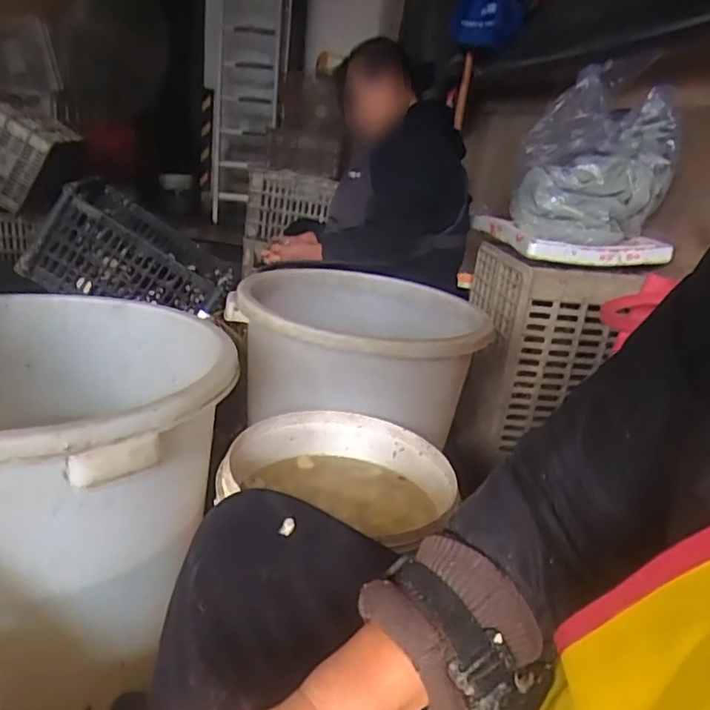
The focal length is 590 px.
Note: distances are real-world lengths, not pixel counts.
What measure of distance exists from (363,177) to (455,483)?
0.94m

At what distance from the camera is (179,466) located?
65.5 cm

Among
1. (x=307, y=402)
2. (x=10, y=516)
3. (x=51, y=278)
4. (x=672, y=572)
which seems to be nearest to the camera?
(x=672, y=572)

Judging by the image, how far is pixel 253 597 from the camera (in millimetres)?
460

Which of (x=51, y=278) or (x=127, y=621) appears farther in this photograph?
(x=51, y=278)

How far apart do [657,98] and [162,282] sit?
3.997 feet

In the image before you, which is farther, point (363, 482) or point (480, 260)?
point (480, 260)

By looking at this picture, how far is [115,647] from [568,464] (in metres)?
0.56

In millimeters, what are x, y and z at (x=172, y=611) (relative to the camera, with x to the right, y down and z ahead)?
(-166, 234, 535)

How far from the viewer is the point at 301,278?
4.038ft

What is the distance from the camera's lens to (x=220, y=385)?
666 millimetres

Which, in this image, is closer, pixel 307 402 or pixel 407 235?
pixel 307 402

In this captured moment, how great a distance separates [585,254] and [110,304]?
2.979ft

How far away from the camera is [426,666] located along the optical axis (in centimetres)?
30.9

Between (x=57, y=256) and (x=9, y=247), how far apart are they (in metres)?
1.32

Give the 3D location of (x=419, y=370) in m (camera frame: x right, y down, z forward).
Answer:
(0.107, 0.026, 0.965)

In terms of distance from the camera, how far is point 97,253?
1.51 m

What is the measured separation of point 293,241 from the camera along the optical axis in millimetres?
1542

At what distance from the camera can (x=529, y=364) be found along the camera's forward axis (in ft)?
4.24

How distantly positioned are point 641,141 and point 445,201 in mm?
451

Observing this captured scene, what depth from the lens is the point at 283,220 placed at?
2520 mm

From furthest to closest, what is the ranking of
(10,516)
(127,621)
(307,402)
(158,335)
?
(307,402)
(158,335)
(127,621)
(10,516)

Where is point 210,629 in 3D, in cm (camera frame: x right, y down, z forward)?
(-11.5, 21.9, 46.9)
